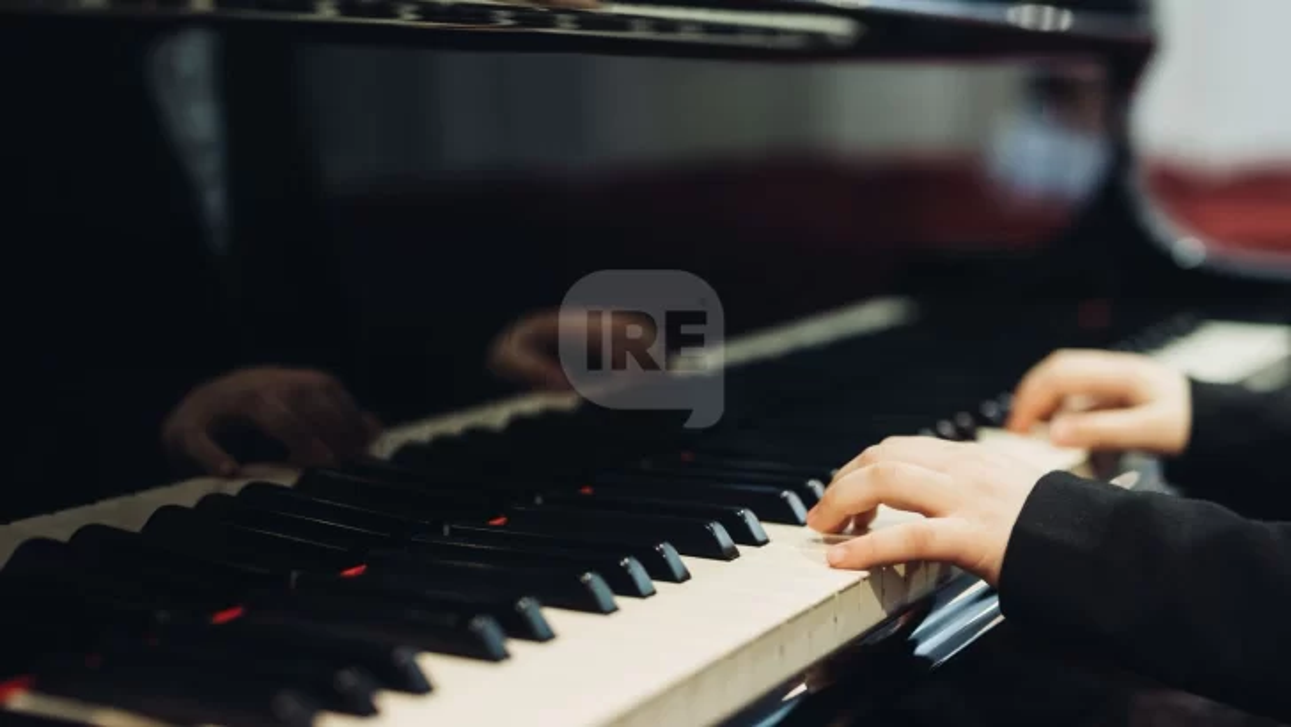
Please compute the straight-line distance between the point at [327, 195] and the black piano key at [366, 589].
7.6 inches
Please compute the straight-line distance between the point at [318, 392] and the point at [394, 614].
5.1 inches
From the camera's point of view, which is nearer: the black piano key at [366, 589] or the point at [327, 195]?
The black piano key at [366, 589]
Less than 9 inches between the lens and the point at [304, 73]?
No
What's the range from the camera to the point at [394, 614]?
13.8 inches
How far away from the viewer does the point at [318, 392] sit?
18.5 inches
